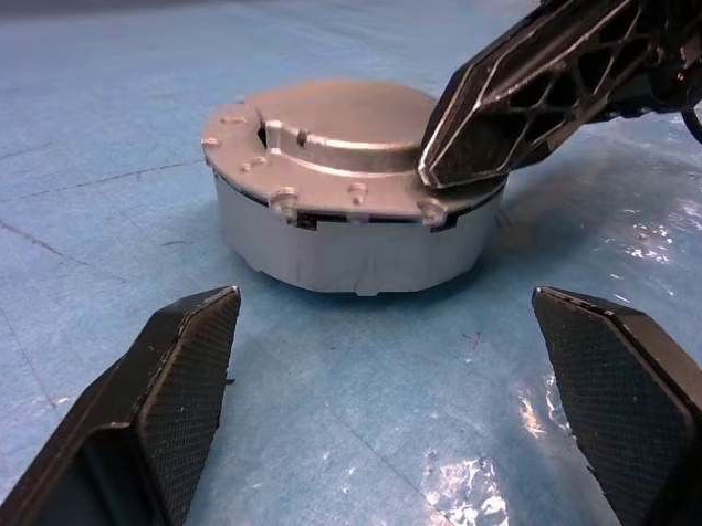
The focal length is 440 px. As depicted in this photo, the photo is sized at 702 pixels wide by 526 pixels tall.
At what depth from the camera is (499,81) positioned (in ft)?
0.320

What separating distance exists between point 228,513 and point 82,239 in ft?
0.356

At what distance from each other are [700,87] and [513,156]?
56 millimetres

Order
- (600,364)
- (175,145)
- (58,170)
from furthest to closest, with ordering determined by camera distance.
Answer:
1. (175,145)
2. (58,170)
3. (600,364)

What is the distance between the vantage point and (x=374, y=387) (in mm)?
112

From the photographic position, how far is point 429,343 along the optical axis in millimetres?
124

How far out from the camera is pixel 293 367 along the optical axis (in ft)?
0.375

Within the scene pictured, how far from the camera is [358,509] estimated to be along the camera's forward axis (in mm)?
89

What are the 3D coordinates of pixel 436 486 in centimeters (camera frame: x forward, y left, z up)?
(9.4, -1.8, -4.9)

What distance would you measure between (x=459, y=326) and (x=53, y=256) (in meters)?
0.130

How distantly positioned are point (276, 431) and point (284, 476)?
11 mm

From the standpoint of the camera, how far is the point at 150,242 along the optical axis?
149mm

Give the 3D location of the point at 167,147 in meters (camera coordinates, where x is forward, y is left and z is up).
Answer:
(0.202, 0.085, 0.054)

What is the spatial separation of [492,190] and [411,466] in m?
0.073

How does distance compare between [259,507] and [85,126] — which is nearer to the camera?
[259,507]

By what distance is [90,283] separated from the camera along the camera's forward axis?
0.432 feet

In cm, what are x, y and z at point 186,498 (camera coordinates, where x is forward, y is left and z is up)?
(7.5, 2.9, -4.1)

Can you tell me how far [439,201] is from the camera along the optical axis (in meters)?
0.110

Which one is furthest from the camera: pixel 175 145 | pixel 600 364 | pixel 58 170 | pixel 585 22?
pixel 175 145

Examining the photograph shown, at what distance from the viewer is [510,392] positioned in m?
0.113

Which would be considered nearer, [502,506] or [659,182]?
[502,506]

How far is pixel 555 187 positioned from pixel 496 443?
0.138 m
